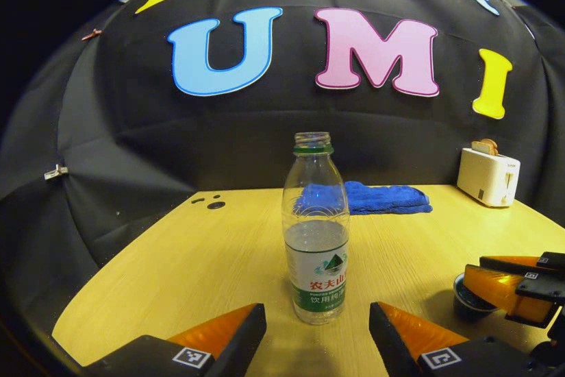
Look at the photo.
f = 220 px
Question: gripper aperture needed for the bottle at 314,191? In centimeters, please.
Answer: 5.4

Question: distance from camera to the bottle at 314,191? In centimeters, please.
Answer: 16.5

